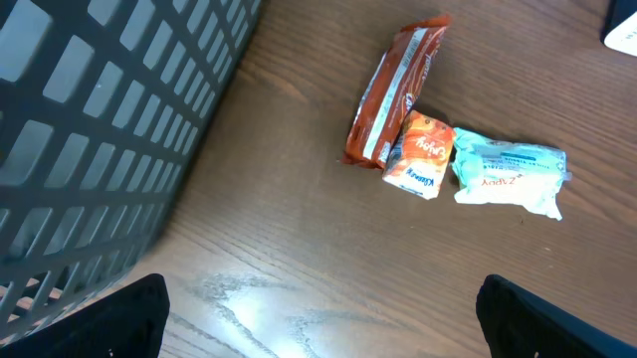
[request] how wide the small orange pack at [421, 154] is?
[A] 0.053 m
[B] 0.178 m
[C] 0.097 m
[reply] [A] 0.053 m
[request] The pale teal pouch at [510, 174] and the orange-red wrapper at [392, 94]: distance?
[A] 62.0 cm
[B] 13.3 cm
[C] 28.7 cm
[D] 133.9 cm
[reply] [B] 13.3 cm
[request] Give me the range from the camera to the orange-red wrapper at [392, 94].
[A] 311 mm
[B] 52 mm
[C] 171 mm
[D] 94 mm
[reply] [A] 311 mm
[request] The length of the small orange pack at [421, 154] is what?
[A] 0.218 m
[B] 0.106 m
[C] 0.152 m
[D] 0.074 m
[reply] [D] 0.074 m
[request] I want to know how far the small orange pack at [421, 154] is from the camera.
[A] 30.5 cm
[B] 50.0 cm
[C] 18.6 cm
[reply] [A] 30.5 cm
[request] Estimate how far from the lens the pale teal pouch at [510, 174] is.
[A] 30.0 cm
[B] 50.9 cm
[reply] [A] 30.0 cm
